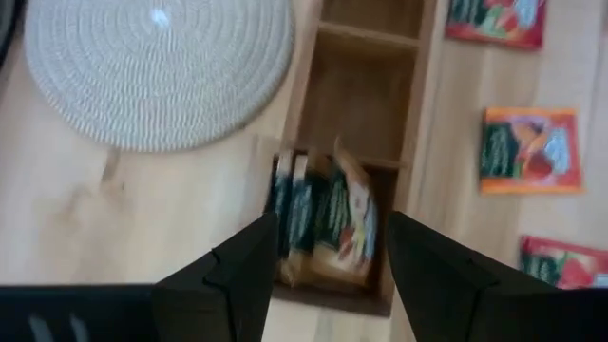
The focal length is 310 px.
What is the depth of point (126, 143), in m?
0.217
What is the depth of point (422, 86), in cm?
18.5
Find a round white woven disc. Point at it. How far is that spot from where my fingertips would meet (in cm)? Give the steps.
Where the fingertips would meet: at (334, 227), depth: about 11.0 cm
Round white woven disc: at (159, 70), depth: about 22.3 cm
Forward = object depth - fingertip depth = 22.3 - 11.0 = 11.3 cm
Right of the fingertips: about -11.7 cm
Down from the fingertips: about -9.4 cm
Straight-line distance = sqrt(forward^2 + right^2 + down^2) = sqrt(11.3^2 + (-11.7)^2 + (-9.4)^2) = 18.8 cm
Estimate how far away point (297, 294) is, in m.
0.152
